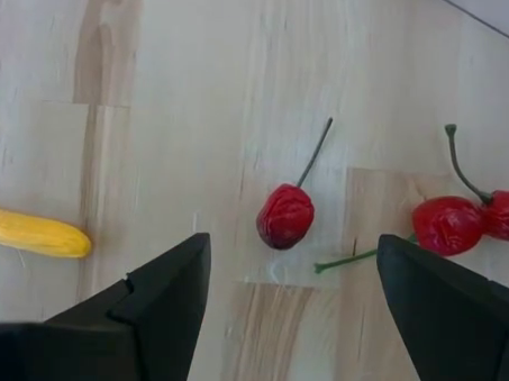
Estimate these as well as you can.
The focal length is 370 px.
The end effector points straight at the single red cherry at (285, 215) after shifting 0.002 metres to the left and 0.002 metres up.
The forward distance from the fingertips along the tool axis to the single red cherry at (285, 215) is 0.021 metres.
